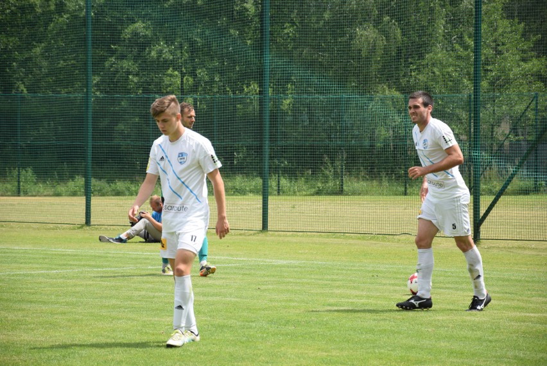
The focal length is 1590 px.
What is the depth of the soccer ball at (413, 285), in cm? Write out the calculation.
Endpoints: (412, 273), (413, 295)
True size ≈ 23.5 cm
Size in pixels = √((413 - 412)² + (295 - 273)²) = 22 px
Depth = focal length × true size / size in pixels = 1590 × 23.5 / 22 = 1698.4 cm
